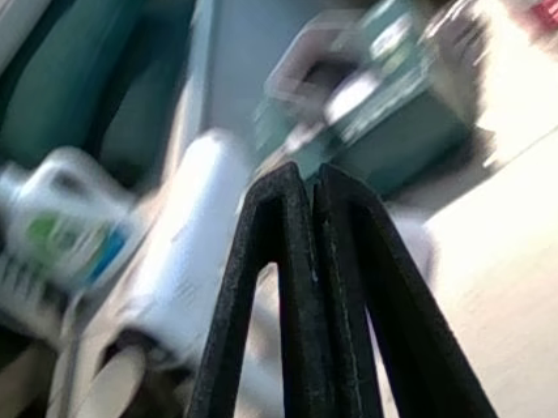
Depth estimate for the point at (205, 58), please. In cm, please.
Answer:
around 161.1 cm
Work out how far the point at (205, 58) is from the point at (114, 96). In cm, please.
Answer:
around 27.2 cm
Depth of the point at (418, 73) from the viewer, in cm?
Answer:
around 80.2 cm
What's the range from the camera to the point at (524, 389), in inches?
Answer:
around 24.4 in
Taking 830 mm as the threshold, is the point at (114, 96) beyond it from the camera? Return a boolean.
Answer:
true
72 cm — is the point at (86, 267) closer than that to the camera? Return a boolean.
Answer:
false
